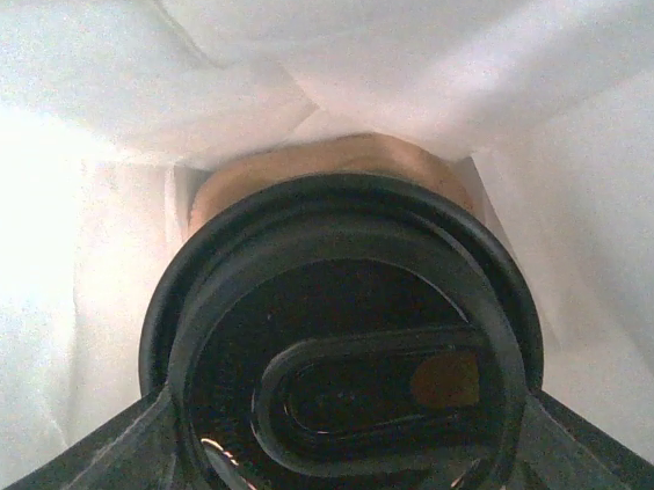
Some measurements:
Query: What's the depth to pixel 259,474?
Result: 0.09 m
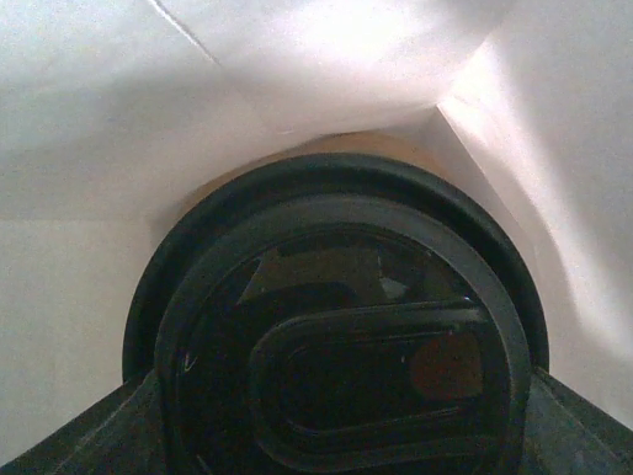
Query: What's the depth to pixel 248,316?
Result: 0.10 m
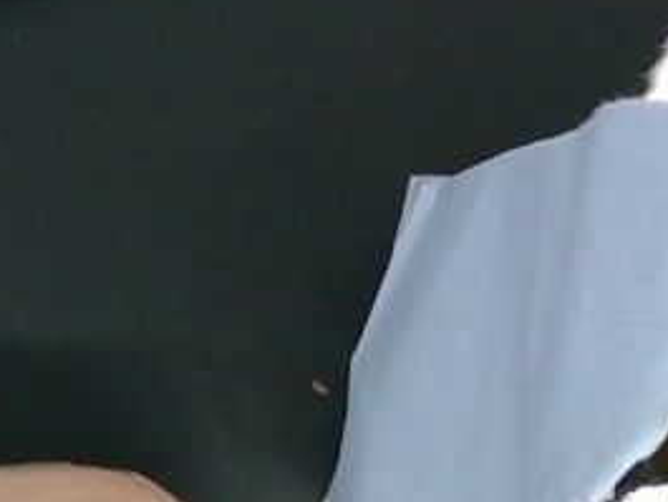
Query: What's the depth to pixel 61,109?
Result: 0.35 m
